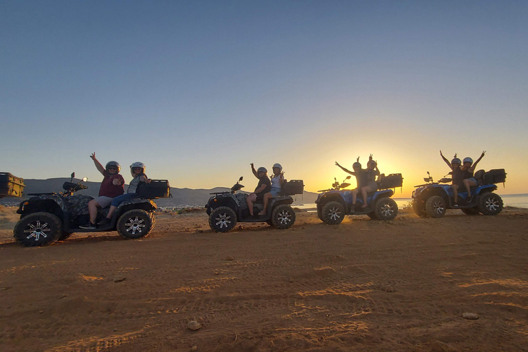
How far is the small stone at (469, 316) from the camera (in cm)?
248.0
